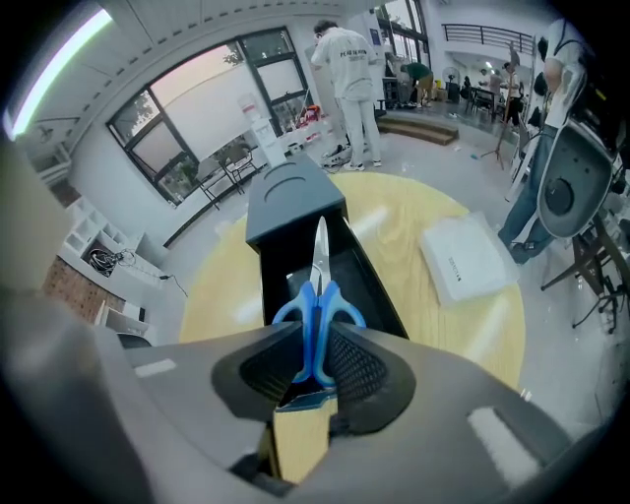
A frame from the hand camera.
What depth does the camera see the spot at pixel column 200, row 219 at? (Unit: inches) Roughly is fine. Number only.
88
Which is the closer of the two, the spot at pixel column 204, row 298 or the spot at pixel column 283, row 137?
spot at pixel column 204, row 298
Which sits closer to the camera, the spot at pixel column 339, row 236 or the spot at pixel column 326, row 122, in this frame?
spot at pixel column 339, row 236
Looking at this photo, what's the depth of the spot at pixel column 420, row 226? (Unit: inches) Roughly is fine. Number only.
8
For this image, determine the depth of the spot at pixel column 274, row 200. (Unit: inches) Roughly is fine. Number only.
9
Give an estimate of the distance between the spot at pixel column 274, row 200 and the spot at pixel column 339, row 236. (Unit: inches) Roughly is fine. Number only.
5
